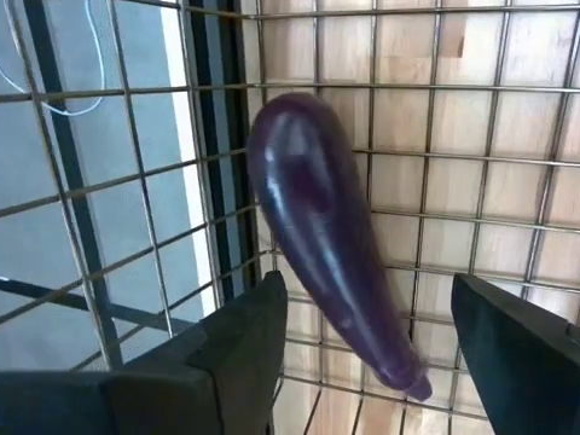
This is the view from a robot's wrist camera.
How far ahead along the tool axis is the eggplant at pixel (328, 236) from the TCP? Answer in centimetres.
5.0 cm

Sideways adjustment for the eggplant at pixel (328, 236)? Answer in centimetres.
left 1.3 cm

